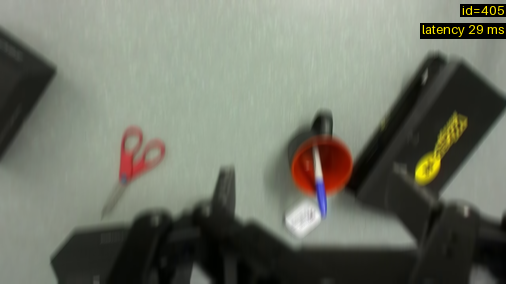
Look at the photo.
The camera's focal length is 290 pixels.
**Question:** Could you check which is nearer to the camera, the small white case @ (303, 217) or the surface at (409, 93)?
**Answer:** The surface at (409, 93).

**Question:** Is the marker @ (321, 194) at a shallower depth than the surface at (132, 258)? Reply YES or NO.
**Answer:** NO.

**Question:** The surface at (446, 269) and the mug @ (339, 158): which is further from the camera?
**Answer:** The mug @ (339, 158).

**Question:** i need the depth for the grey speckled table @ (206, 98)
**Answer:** 18.2 in.

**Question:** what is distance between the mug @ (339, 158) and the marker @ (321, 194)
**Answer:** 2.7 in.

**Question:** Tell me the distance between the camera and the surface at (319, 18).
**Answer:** 17.0 in.

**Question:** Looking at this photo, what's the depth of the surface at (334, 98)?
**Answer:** 18.7 in.

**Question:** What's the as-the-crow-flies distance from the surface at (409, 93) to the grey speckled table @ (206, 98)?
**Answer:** 12.7 in.

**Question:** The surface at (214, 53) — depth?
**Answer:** 17.4 in.

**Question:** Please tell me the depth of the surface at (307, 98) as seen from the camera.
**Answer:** 18.6 in.

